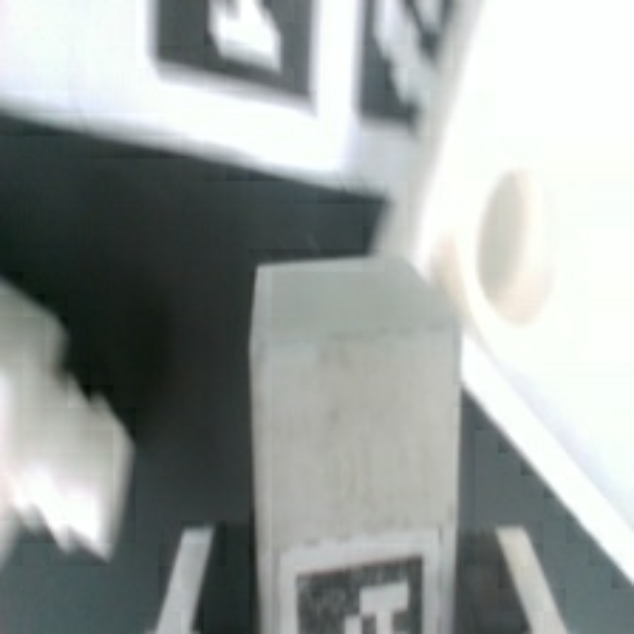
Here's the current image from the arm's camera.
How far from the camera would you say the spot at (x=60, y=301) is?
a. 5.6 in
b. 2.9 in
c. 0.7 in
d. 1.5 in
a
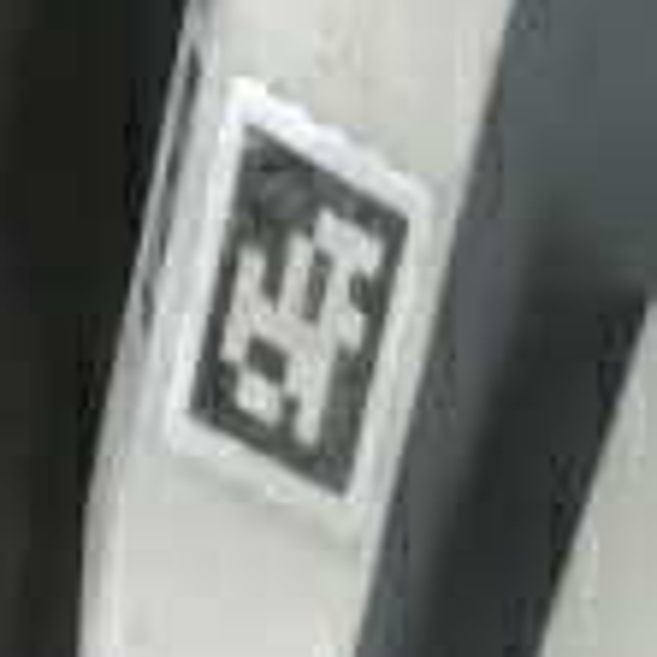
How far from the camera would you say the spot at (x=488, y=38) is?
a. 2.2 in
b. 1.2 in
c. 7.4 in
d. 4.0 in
d
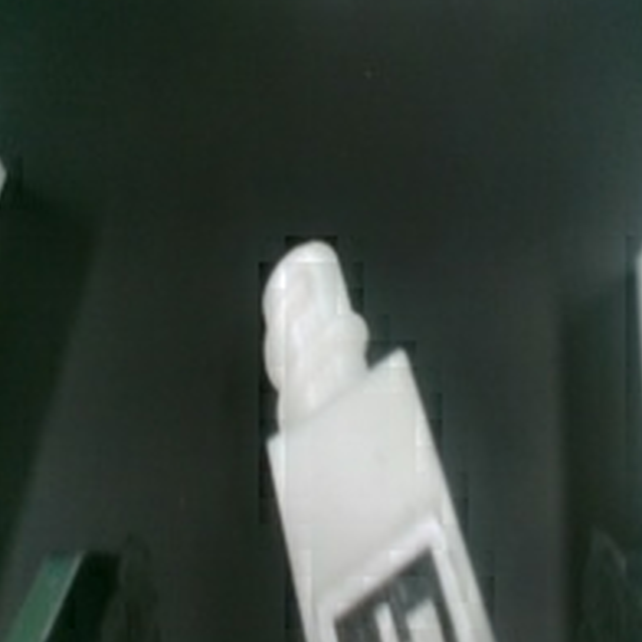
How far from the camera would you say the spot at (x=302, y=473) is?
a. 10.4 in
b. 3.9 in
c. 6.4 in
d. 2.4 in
b
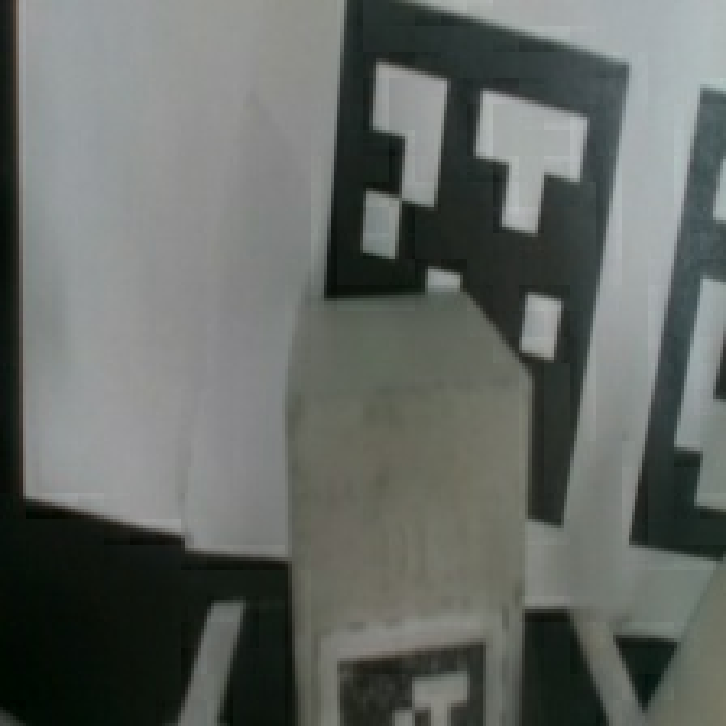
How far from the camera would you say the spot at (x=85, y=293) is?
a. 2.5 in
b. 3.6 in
b
